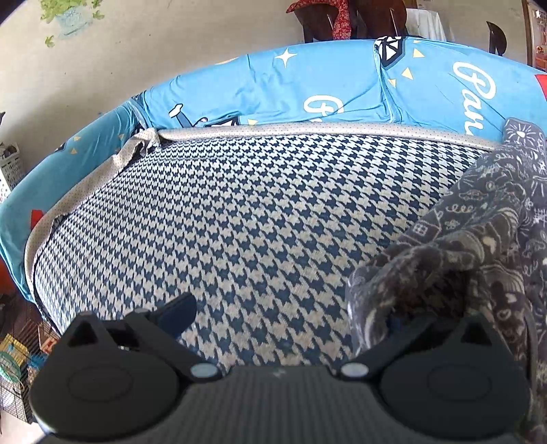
(1) please estimate depth for the point at [157, 265]
In inches, please. Return JSON.
Solution: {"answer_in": 11.8}
(2) Is distance camera to the point at [381, 91] smaller than 40 inches? Return JSON.
Solution: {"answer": true}
(3) From where the camera stands, is the point at [119, 291] or the point at [300, 157] closer? Return JSON.
Solution: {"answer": "point at [119, 291]"}
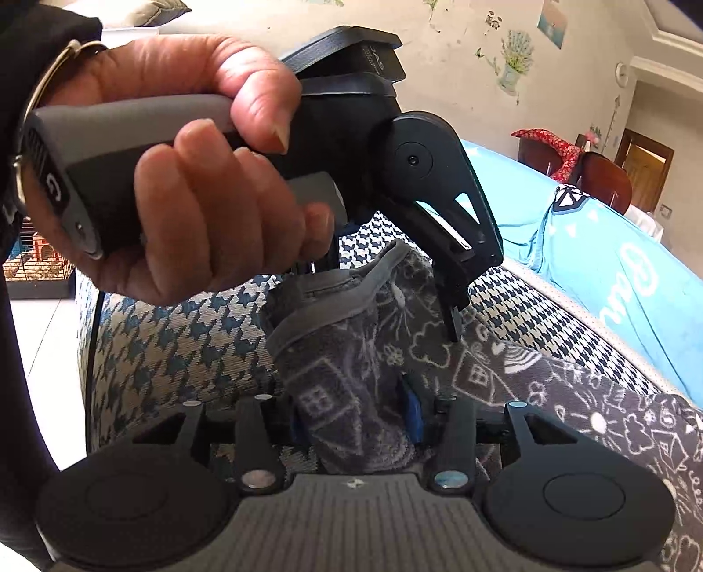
(4) please estimate depth for the point at [269, 88]
In inches, please. Return JSON.
Solution: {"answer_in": 3.2}
(5) Is distance camera to the point at [154, 118] smaller than 1.3 inches? Return JSON.
Solution: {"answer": false}
(6) From where the camera stands, is the point at [121, 361] or the point at [307, 31] closer? Return JSON.
Solution: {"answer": "point at [121, 361]"}
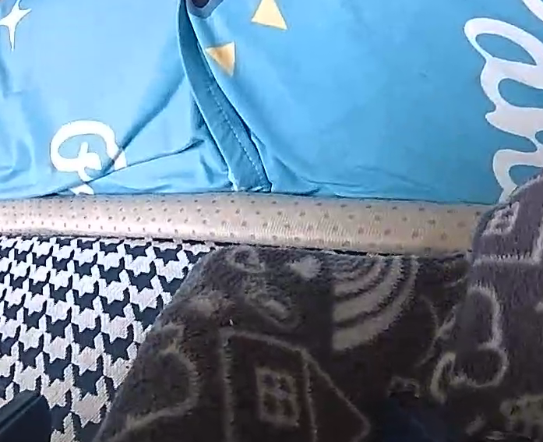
(7) please estimate depth for the point at [93, 40]
In inches, please. Return JSON.
Solution: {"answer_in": 14.1}
(8) Is distance camera to the point at [81, 62] smaller than 6 inches? Return JSON.
Solution: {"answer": false}
(9) From where the camera stands, is the point at [349, 200] or the point at [86, 122] closer? Return JSON.
Solution: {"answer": "point at [349, 200]"}
